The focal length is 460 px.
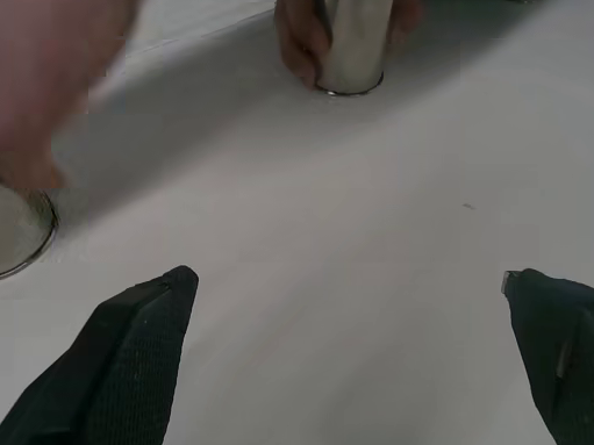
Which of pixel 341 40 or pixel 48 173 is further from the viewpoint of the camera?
pixel 341 40

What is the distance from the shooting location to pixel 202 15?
0.34 meters

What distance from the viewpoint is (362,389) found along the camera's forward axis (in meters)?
0.17

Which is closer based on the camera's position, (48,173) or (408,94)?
(48,173)

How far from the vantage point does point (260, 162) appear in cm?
25.4

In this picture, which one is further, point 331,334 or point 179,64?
point 179,64

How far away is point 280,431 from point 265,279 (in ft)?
0.22

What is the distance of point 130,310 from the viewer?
0.245 feet

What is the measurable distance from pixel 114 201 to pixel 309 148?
0.354 feet

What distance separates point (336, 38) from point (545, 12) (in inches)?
9.10

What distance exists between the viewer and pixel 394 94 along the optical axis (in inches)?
11.78

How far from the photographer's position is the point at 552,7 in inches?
15.49

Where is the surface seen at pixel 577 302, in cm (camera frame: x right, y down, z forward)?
(4.6, 1.3, 7.3)

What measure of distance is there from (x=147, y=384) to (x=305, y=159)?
7.71 inches

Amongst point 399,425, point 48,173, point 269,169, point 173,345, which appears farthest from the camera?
point 269,169

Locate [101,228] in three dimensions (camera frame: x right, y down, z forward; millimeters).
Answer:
(-92, 3, 220)

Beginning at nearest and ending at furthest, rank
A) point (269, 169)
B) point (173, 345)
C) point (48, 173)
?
1. point (173, 345)
2. point (48, 173)
3. point (269, 169)

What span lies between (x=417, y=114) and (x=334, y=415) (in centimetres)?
19.6

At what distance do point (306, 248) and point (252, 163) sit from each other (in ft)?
0.20

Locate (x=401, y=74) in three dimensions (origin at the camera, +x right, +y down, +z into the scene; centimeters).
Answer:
(7.1, -10.0, 31.3)

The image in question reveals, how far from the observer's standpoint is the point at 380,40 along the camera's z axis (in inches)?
10.82

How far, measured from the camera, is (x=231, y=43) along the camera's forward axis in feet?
1.05

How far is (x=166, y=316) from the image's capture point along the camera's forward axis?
0.09 meters
